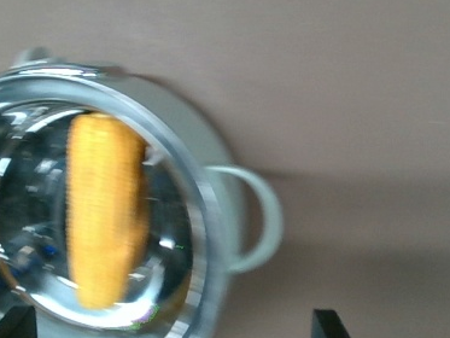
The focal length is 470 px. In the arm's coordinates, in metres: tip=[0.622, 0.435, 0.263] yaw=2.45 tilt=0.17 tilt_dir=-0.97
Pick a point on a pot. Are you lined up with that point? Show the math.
Pot: pixel (196, 256)
Spot straight below the gripper: (223, 232)
Offset right in the picture ~ -0.018 m
Offset up in the picture ~ -0.016 m
Picture right, in the arm's axes = (cos(yaw), sin(yaw)) = (cos(2.45), sin(2.45)) = (-0.770, 0.638)
Picture up, in the arm's axes = (-sin(yaw), cos(yaw)) = (-0.638, -0.770)
Move = offset right * picture right + offset up * picture up = -0.018 * (-0.770, 0.638) + (-0.016) * (-0.638, -0.770) = (0.024, 0.001) m
Goal = tip + move = (0.622, 0.435) + (0.024, 0.001) = (0.646, 0.436) m
Distance to move = sqrt(0.024**2 + 0.001**2) = 0.024 m
Lined up (within 0.02 m)? 0.024 >= 0.02, so no
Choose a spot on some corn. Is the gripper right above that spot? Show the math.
Corn: pixel (109, 210)
Spot straight below the gripper: (223, 232)
Offset right in the picture ~ -0.094 m
Offset up in the picture ~ 0.002 m
Picture right, in the arm's axes = (cos(yaw), sin(yaw)) = (cos(2.45), sin(2.45)) = (-0.770, 0.638)
Picture up, in the arm's axes = (-sin(yaw), cos(yaw)) = (-0.638, -0.770)
Move = offset right * picture right + offset up * picture up = -0.094 * (-0.770, 0.638) + 0.002 * (-0.638, -0.770) = (0.071, -0.062) m
Goal = tip + move = (0.622, 0.435) + (0.071, -0.062) = (0.693, 0.373) m
Distance to move = sqrt(0.071**2 + (-0.062)**2) = 0.094 m
Lined up (within 0.02 m)? 0.094 >= 0.02, so no
